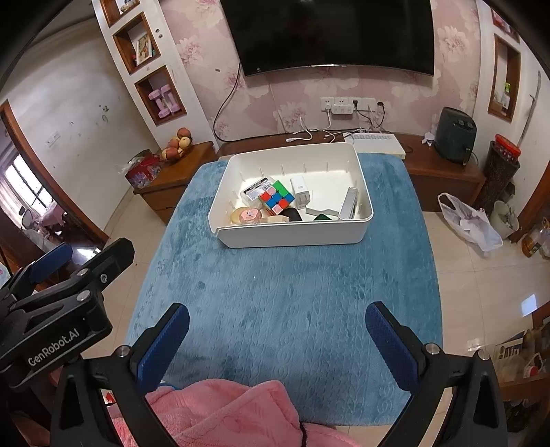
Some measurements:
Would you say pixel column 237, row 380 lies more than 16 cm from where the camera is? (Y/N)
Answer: Y
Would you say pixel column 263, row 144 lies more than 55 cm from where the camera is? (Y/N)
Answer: Y
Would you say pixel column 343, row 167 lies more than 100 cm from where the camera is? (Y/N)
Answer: N
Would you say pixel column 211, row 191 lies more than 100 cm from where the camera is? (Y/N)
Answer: N
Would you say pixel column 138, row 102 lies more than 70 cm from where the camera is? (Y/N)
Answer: Y
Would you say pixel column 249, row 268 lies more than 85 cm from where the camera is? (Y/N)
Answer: N
